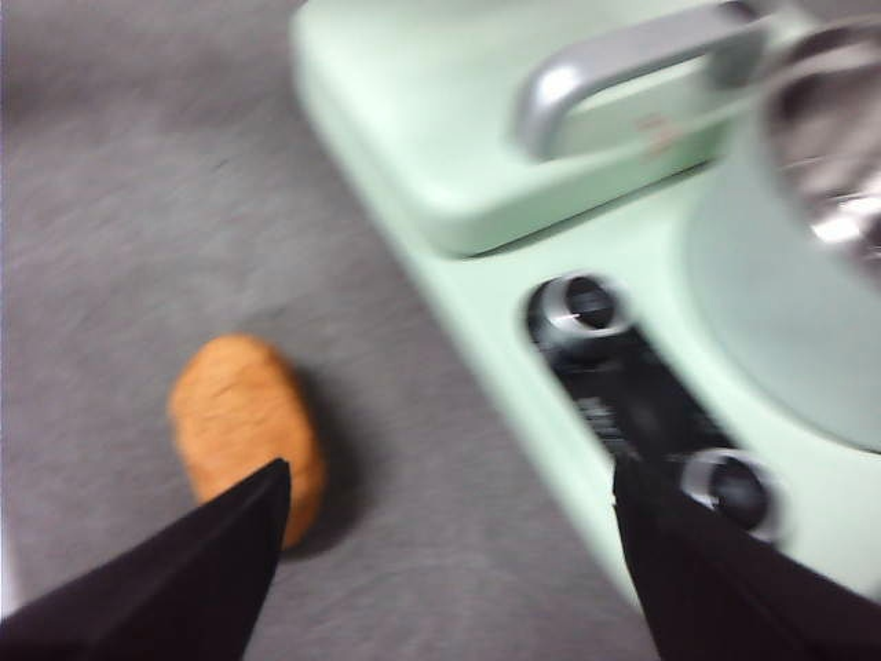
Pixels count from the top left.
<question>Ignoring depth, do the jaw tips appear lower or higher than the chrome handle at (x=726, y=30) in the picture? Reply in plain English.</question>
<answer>The jaw tips are lower in the picture.</answer>
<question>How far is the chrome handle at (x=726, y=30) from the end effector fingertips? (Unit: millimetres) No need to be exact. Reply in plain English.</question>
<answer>Distance from the fingertips to the chrome handle at (x=726, y=30): 235 millimeters.</answer>
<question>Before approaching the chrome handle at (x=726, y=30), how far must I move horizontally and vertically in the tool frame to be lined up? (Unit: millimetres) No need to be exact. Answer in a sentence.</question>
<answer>Shift 114 millimeters right and 94 millimeters up.</answer>
